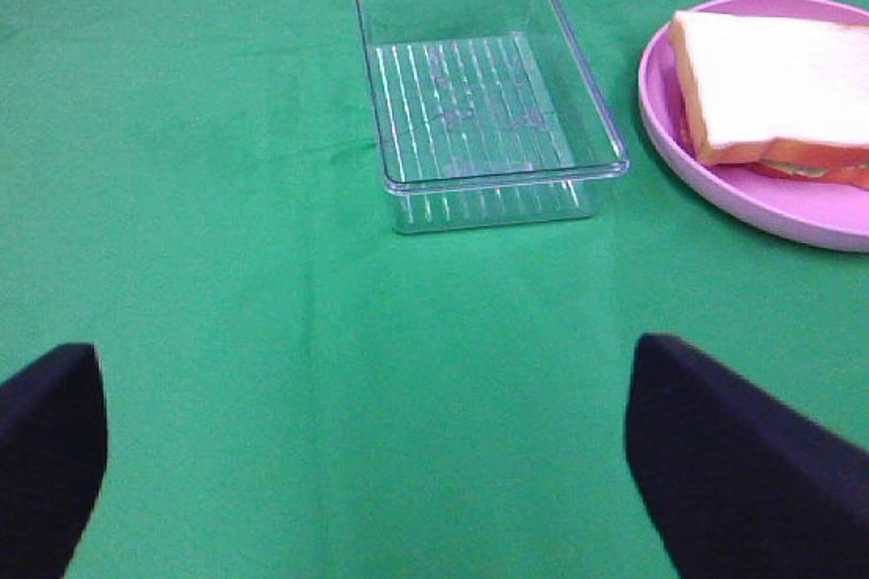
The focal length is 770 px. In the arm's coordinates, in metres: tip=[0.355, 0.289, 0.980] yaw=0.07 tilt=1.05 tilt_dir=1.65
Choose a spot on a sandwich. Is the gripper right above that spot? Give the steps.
Sandwich: at (785, 87)
Spot straight below the gripper: below the picture
Gap right in the picture ≈ 0.248 m
Gap up in the picture ≈ 0.283 m
Picture right, in the arm's axes = (cos(yaw), sin(yaw)) = (cos(0.07), sin(0.07)) = (0.998, 0.070)
Picture up, in the arm's axes = (-sin(yaw), cos(yaw)) = (-0.070, 0.998)
Move = gap right * picture right + gap up * picture up = 0.248 * (0.998, 0.070) + 0.283 * (-0.070, 0.998) = (0.228, 0.300) m
Goal = tip + move = (0.355, 0.289) + (0.228, 0.300) = (0.583, 0.589) m
Distance to move = sqrt(0.228^2 + 0.300^2) = 0.377 m
Lined up (within 0.02 m)? 0.377 >= 0.02, so no
